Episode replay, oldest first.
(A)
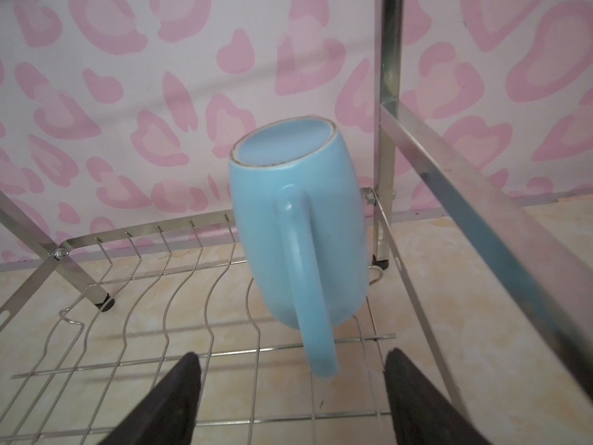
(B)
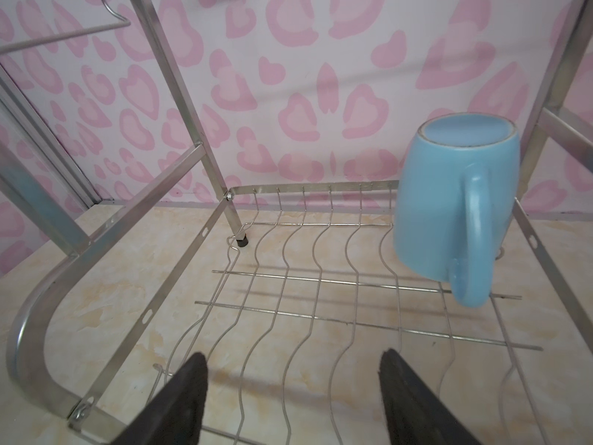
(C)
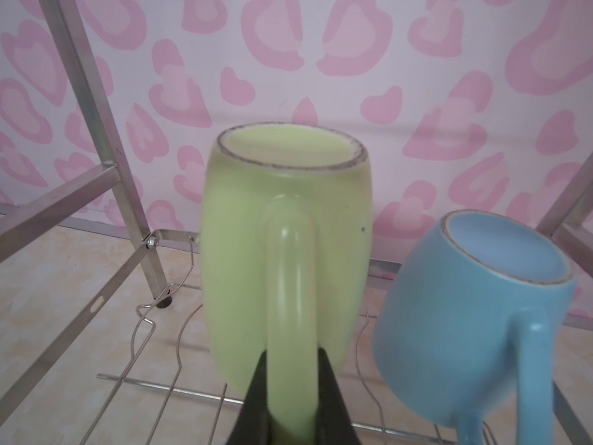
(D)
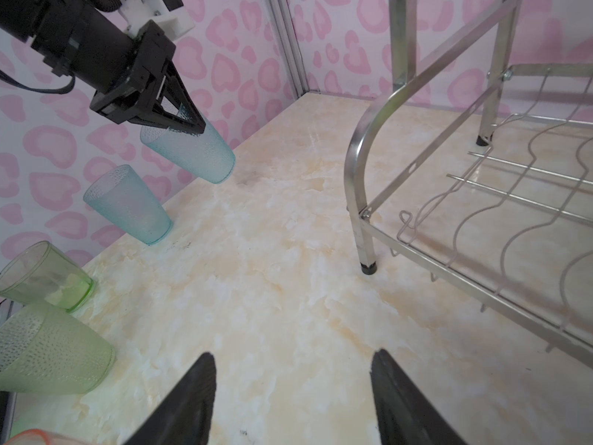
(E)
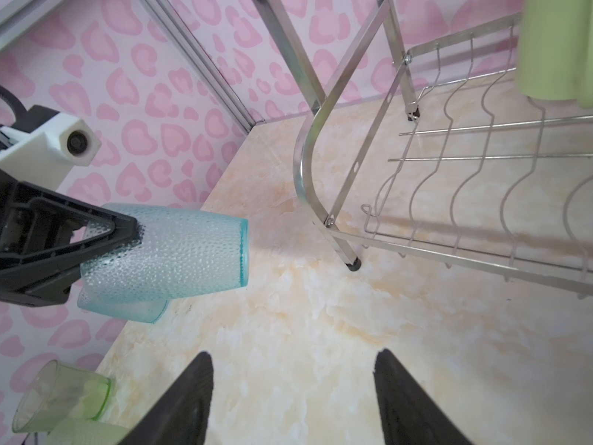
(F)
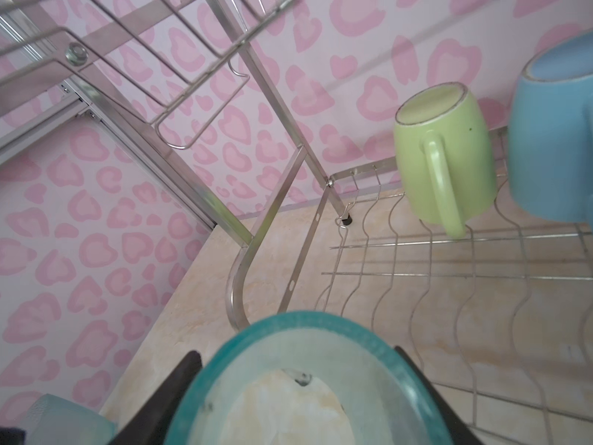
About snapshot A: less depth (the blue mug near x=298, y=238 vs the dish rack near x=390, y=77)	the blue mug
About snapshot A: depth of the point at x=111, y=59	24 cm
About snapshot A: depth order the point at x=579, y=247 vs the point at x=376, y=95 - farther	the point at x=579, y=247
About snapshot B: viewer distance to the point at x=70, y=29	36 cm
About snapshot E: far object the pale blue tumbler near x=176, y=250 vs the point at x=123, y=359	the point at x=123, y=359
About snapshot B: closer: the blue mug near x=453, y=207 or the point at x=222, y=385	the blue mug near x=453, y=207
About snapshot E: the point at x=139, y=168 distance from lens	55 cm
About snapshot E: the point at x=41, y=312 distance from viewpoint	46 cm
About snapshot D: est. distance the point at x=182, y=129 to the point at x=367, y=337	30 cm
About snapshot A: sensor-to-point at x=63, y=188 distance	33 cm
